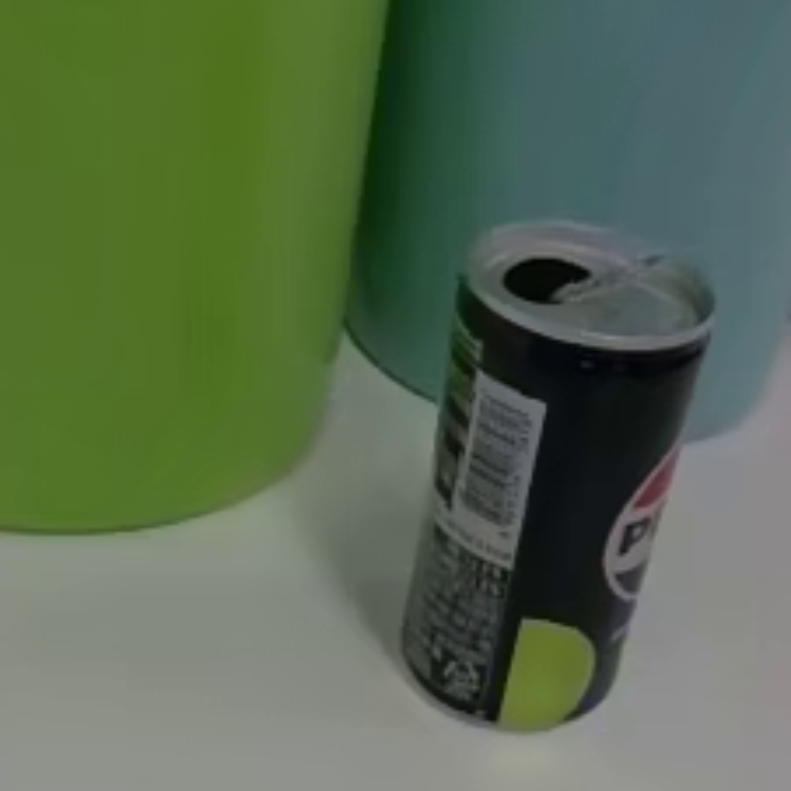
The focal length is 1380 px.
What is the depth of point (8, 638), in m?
0.309
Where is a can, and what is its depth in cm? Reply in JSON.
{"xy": [568, 386], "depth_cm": 26.2}
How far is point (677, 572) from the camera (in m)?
0.372
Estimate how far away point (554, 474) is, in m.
0.271
